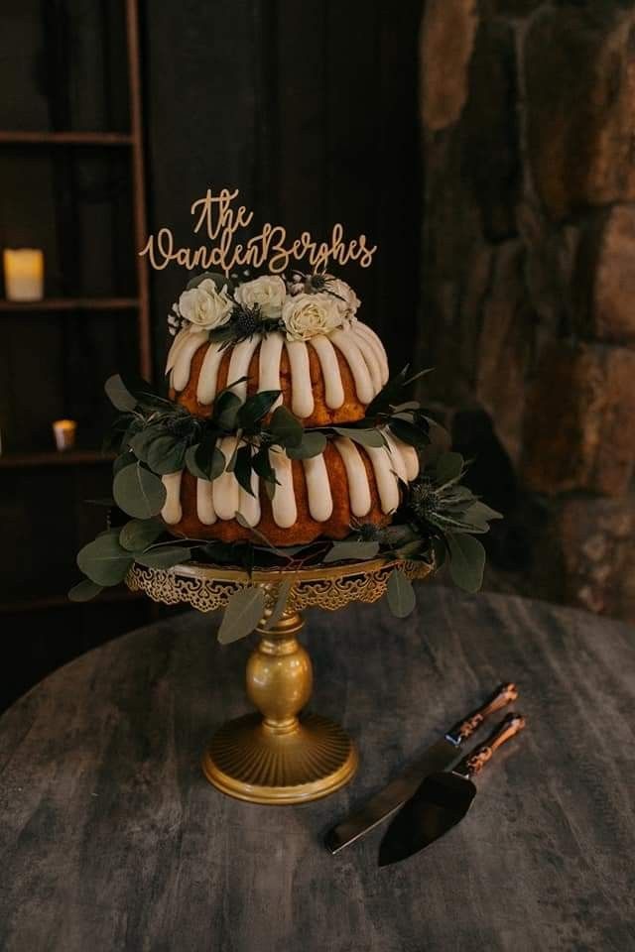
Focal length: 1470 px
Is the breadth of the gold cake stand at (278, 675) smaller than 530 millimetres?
yes
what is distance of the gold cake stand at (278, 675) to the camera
1409 millimetres
